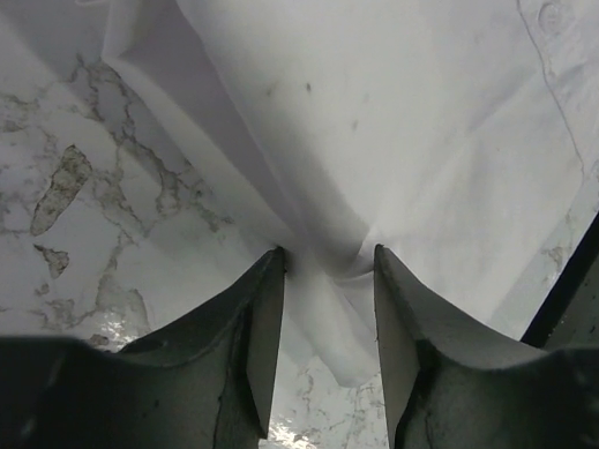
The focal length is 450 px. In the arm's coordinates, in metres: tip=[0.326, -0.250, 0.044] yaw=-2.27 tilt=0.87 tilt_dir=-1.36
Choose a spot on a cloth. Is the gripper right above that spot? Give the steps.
Cloth: pixel (413, 90)
Where the gripper would land: (326, 258)
Error right in the image: about 0.032 m
Error up in the image: about 0.054 m
Image right, in the arm's axes = (cos(yaw), sin(yaw)) = (cos(-2.27), sin(-2.27)) = (-0.644, -0.765)
Image up, in the arm's axes = (-sin(yaw), cos(yaw)) = (0.765, -0.644)
Move = error right * image right + error up * image up = 0.032 * (-0.644, -0.765) + 0.054 * (0.765, -0.644) = (0.021, -0.059) m
Target = tip + move = (0.326, -0.250) + (0.021, -0.059) = (0.347, -0.309) m
Length of the move = sqrt(0.021^2 + (-0.059)^2) = 0.063 m
Lined up (within 0.02 m)? 0.063 >= 0.02, so no
